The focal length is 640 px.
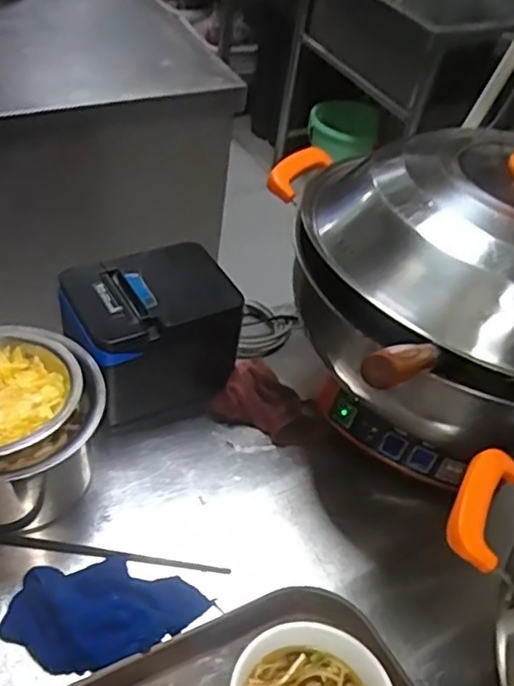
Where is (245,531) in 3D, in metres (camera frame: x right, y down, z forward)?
(-0.012, 0.202, 0.655)

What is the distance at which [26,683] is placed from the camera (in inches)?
19.70

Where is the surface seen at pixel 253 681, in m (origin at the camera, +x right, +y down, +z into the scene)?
(-0.002, 0.274, 0.479)

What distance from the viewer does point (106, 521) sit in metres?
0.65

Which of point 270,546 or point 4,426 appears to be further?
point 270,546

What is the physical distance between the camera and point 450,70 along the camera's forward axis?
210.8 centimetres

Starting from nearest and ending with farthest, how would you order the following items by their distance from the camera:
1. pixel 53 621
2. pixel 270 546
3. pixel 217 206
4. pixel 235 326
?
1. pixel 53 621
2. pixel 270 546
3. pixel 235 326
4. pixel 217 206

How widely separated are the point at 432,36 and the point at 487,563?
1.95 m

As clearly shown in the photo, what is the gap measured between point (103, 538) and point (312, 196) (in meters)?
0.43

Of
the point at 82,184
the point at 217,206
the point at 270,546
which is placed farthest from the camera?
the point at 217,206

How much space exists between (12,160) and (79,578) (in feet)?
3.58

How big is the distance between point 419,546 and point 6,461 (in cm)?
52.7

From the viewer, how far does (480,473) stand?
0.46 metres

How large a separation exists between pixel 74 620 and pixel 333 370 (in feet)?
1.30

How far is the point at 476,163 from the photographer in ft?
2.18

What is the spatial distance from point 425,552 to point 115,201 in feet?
4.09

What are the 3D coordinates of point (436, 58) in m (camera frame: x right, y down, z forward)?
(0.509, -0.801, 2.077)

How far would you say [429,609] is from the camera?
795mm

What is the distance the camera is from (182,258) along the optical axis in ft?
2.52

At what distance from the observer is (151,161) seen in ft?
5.33

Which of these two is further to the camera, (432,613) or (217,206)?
(217,206)

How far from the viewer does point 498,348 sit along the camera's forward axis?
604mm

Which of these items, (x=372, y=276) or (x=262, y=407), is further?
(x=262, y=407)
